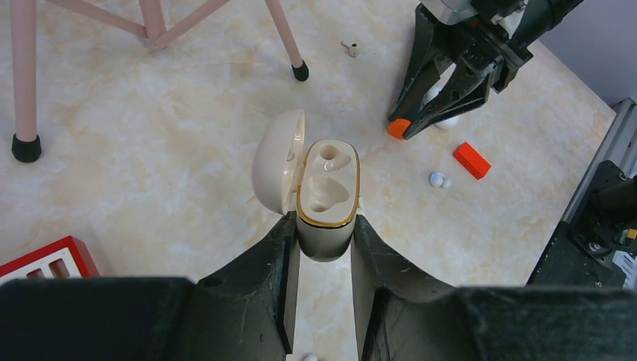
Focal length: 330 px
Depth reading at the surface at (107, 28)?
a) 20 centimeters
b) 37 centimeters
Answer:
b
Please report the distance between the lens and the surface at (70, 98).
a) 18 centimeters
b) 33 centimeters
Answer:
b
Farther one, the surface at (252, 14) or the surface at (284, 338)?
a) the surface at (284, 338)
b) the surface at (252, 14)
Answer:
b
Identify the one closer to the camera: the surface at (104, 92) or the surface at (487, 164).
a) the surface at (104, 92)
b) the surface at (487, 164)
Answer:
a
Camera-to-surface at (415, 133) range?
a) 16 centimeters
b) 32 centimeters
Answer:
b
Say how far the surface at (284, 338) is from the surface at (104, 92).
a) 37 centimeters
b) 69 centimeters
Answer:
a
